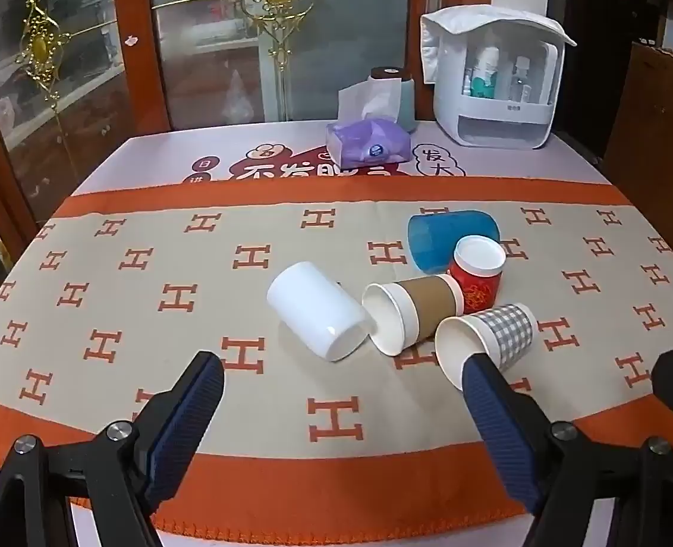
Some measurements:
More than 16 cm between the camera and the red cup @ (476, 270)? (yes/no)
Yes
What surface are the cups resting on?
A table covered with a patterned cloth.
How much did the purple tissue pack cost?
Can't tell from the photo.
Need the closer of the surface at (572, 382) and the orange-bordered cloth @ (128, 298) to the camera.
The surface at (572, 382)
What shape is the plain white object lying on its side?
It is shaped like a cylinder with rounded edges.
